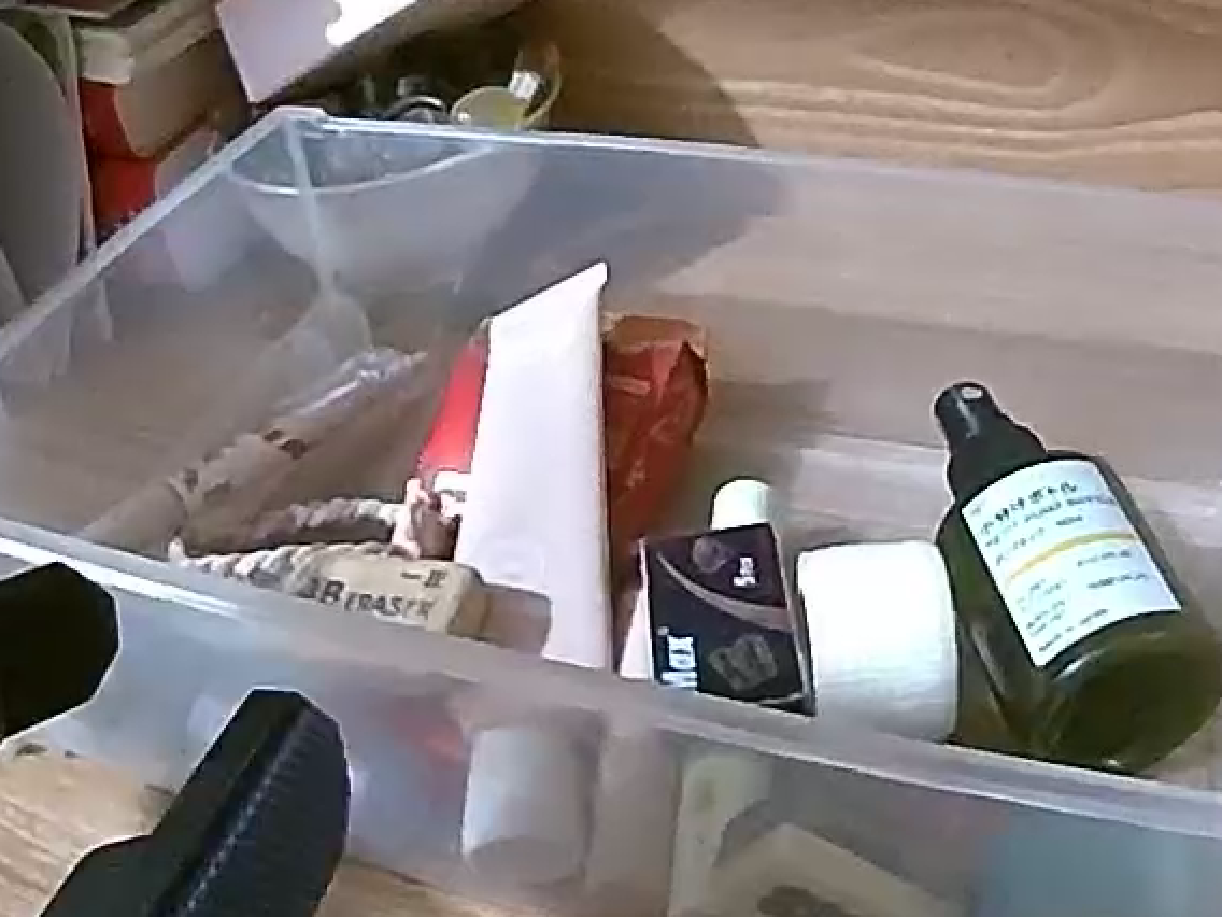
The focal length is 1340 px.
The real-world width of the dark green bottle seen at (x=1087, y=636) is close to 3.9 centimetres.
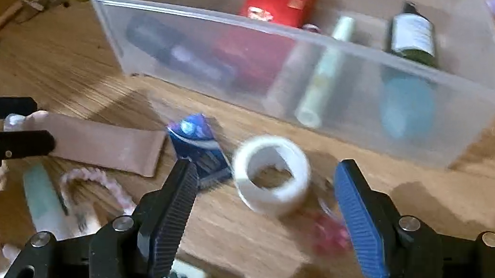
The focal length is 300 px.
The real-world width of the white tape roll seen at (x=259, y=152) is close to 3.8 centimetres.
